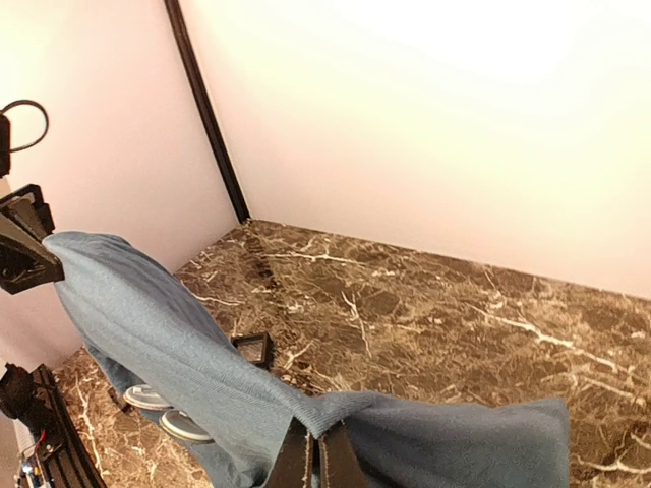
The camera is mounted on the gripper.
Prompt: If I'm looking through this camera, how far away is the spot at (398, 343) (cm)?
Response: About 51.7 centimetres

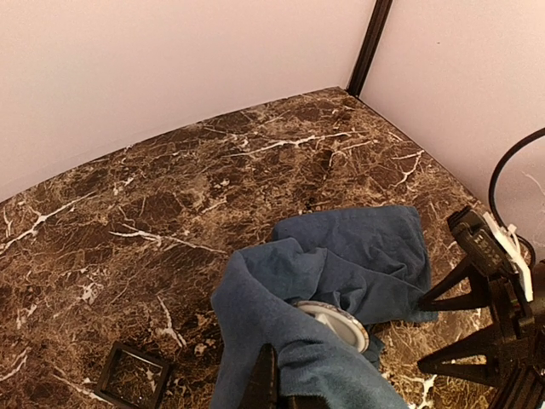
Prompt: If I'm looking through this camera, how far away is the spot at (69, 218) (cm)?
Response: About 37.5 centimetres

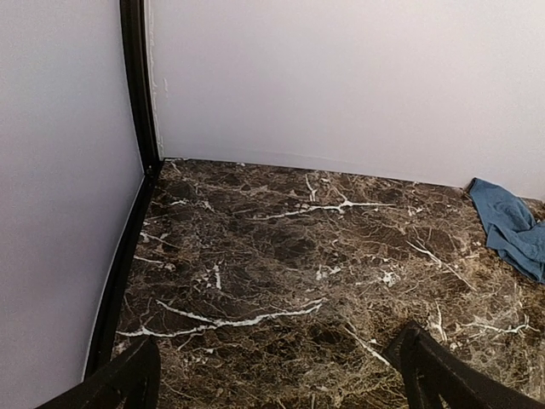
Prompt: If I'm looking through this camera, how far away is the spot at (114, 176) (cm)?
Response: About 42.7 centimetres

